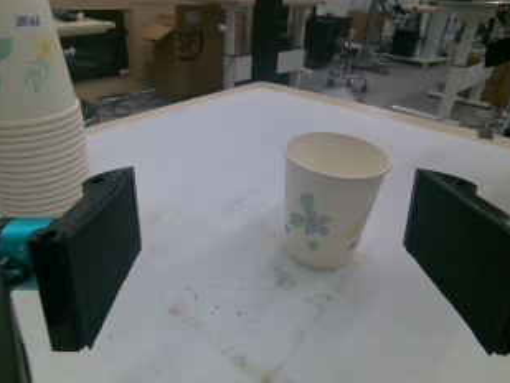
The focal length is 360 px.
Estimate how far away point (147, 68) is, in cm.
289.2
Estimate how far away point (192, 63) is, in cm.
261.8
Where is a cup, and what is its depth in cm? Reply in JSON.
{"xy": [337, 164], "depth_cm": 26.7}
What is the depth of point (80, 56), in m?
2.515
